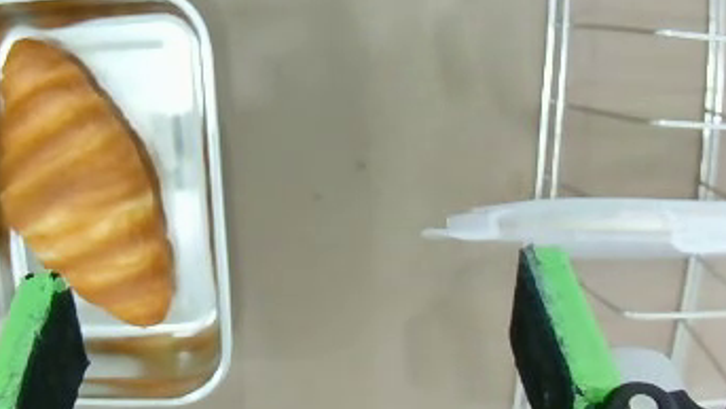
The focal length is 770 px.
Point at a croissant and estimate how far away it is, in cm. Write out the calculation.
Location: (77, 172)
Edge pixels: (48, 44), (102, 305)
Size in the image = √((102 - 48)² + (305 - 44)²) = 267 px
True size ≈ 12.4 cm
Depth = focal length · true size / size in the image = 770 · 12.4 / 267 = 35.8 cm
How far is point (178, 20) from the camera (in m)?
0.361
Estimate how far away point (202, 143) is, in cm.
36.7
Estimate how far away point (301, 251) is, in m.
0.373
